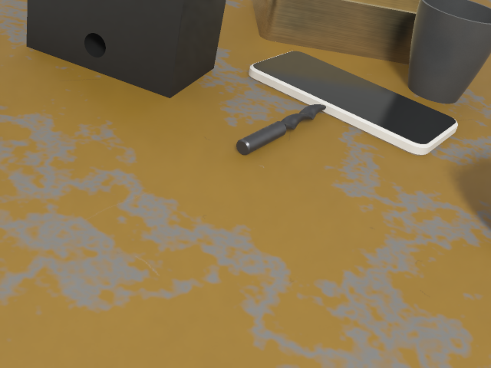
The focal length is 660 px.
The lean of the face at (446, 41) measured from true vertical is 8 degrees.
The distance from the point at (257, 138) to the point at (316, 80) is 0.116 meters.
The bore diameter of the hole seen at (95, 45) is 0.016 meters.
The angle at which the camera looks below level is 31 degrees.
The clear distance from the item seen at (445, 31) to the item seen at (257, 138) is 0.102 meters.
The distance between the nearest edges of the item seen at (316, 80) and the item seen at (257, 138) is 0.004 meters.
